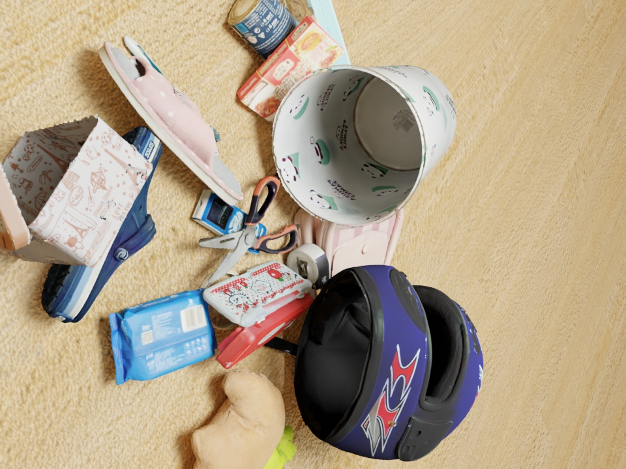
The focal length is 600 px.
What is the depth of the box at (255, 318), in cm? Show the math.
Edge pixels: (215, 358), (313, 291)
Actual size ≈ 17.0 cm
Size in pixels = sqrt((313 - 215)^2 + (358 - 291)^2) = 119 px
Distance from the camera = focal length * actual size / size in pixels = 600 * 17.0 / 119 = 85.7 cm
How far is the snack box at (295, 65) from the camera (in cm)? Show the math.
Edge pixels: (326, 32), (250, 109)
Actual size ≈ 16.0 cm
Size in pixels = sqrt((326 - 250)^2 + (109 - 32)^2) = 108 px
Distance from the camera = focal length * actual size / size in pixels = 600 * 16.0 / 108 = 88.9 cm
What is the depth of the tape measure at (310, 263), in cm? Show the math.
Edge pixels: (293, 249), (328, 279)
Actual size ≈ 7.3 cm
Size in pixels = sqrt((328 - 293)^2 + (279 - 249)^2) = 46 px
Distance from the camera = focal length * actual size / size in pixels = 600 * 7.3 / 46 = 95.2 cm
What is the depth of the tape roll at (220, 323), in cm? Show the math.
Edge pixels: (229, 270), (225, 330)
Actual size ≈ 8.7 cm
Size in pixels = sqrt((229 - 225)^2 + (330 - 270)^2) = 60 px
Distance from the camera = focal length * actual size / size in pixels = 600 * 8.7 / 60 = 87.0 cm
